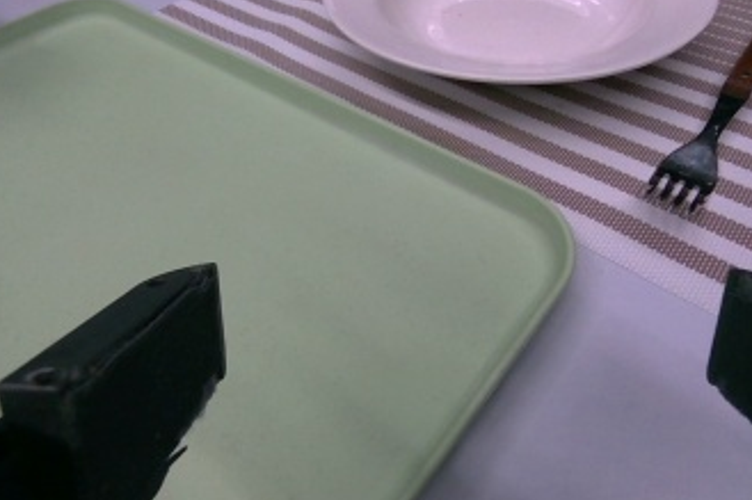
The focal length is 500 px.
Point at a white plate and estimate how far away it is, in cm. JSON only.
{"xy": [522, 26], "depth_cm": 28.9}
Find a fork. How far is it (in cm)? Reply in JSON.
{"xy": [686, 170], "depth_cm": 21.3}
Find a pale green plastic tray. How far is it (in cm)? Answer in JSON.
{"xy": [138, 158], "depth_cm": 24.2}
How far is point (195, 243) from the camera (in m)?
0.206
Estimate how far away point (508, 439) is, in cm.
15.2
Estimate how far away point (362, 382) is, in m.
0.163
